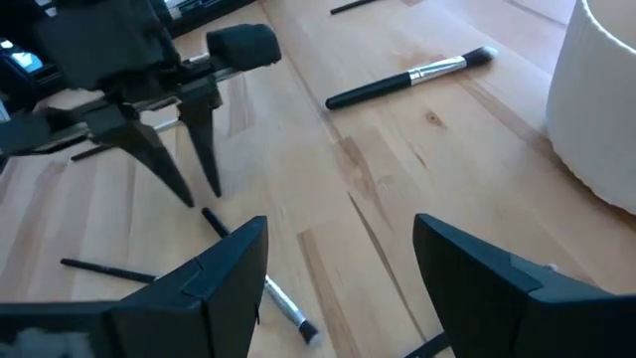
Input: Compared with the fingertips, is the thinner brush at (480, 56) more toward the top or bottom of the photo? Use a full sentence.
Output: The thinner brush at (480, 56) is closer to the top edge than the fingertips.
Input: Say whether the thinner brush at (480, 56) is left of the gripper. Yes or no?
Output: No
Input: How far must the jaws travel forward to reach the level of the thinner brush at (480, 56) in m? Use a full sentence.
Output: Measured along the approach axis, the fingertips are short of the thinner brush at (480, 56) by 0.185 meters.
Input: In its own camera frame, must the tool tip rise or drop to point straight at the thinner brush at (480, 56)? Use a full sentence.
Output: For the jaws to point directly at the thinner brush at (480, 56), the camera frame direction is up.
